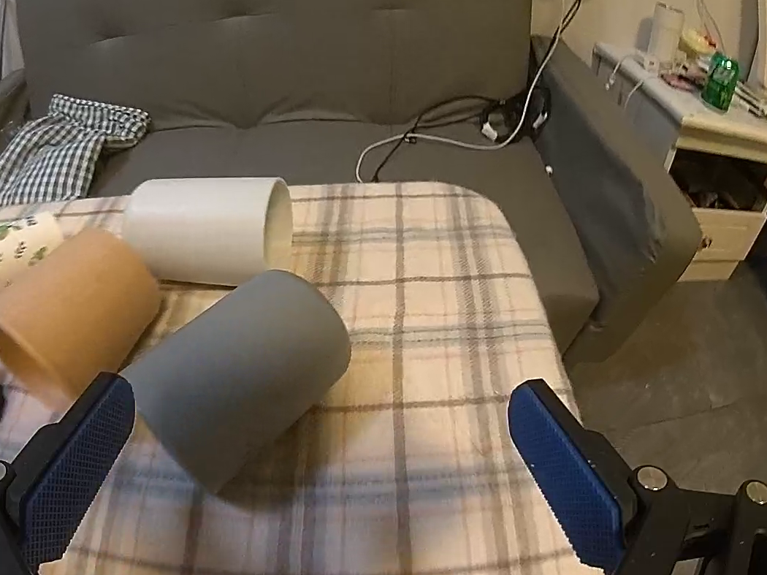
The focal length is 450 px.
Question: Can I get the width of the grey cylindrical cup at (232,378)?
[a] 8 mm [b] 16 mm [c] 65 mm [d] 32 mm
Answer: c

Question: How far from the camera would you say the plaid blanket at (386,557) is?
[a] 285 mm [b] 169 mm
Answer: b

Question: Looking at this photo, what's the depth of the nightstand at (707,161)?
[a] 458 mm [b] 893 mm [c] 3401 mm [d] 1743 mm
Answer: b

